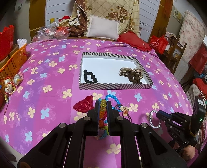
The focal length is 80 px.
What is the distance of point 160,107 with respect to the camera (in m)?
0.281

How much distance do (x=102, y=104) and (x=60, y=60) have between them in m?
0.360

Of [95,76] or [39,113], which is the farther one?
[95,76]

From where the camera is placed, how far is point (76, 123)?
70mm

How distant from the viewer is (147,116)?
248mm

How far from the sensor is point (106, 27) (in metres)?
0.816

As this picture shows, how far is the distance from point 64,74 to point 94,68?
0.473ft

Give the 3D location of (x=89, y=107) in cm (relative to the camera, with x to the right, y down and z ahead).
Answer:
(-3.9, 7.0, 23.1)

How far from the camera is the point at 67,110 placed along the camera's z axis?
22.3cm

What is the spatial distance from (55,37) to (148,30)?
1460mm

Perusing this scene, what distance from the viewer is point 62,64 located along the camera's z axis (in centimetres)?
36.1

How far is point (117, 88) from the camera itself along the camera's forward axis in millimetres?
304

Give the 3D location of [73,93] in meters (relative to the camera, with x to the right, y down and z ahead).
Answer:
(-0.102, 0.031, 0.268)

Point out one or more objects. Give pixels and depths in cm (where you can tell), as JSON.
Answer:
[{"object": "silver braided bracelet", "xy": [153, 120]}, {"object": "black scrunchie", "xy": [90, 78], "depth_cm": 32.7}, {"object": "red cushion", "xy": [134, 42], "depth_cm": 74.1}, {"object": "orange basket", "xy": [11, 62]}, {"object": "striped box lid", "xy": [114, 86], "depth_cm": 29.0}, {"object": "leopard bow", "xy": [124, 73], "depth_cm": 36.9}]

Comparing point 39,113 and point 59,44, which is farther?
point 59,44

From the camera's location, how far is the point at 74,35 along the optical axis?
0.768 m

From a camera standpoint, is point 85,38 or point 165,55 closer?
point 85,38

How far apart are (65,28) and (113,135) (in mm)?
1038
